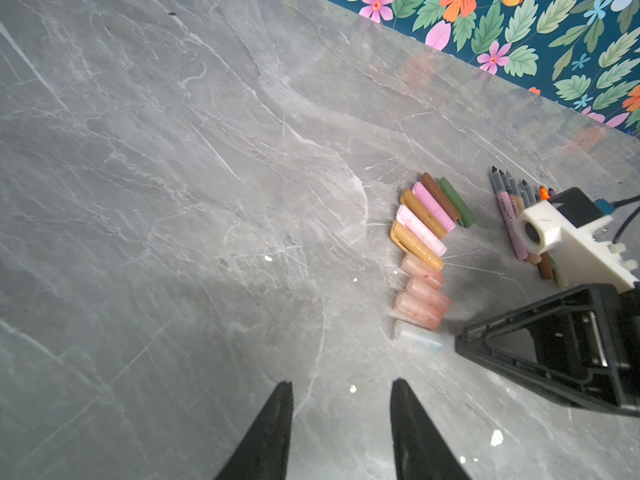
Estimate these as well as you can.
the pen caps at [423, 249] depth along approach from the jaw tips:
15.0 cm
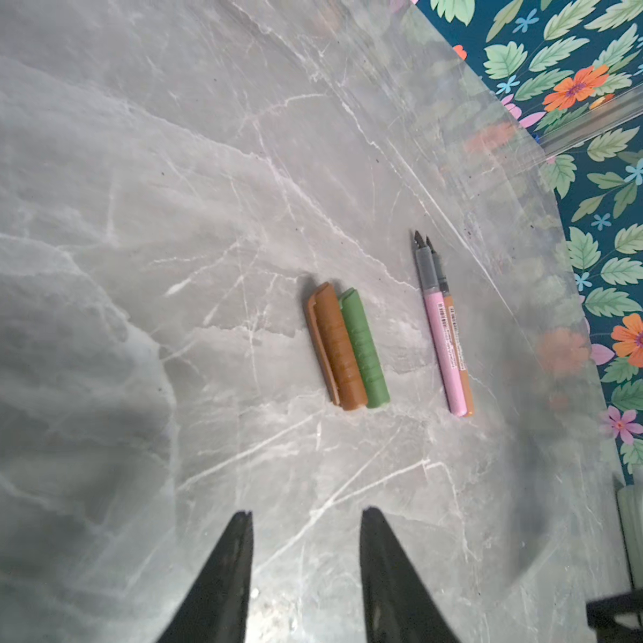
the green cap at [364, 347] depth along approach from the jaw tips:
9.5 cm
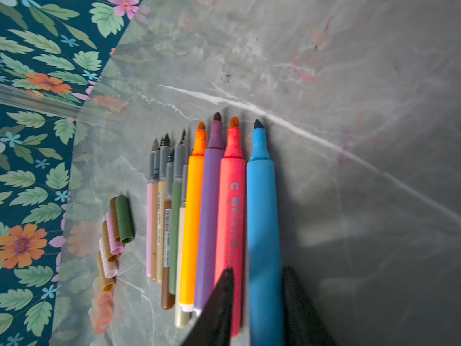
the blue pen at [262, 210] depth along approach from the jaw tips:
1.4 cm
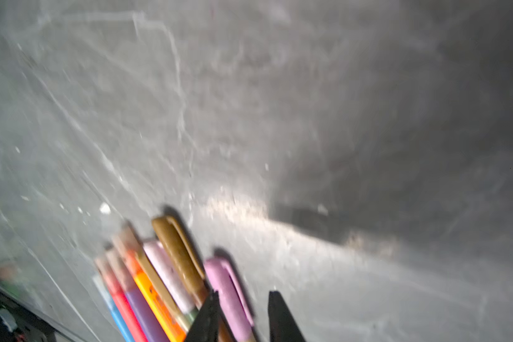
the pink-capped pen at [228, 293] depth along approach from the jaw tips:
3.5 cm
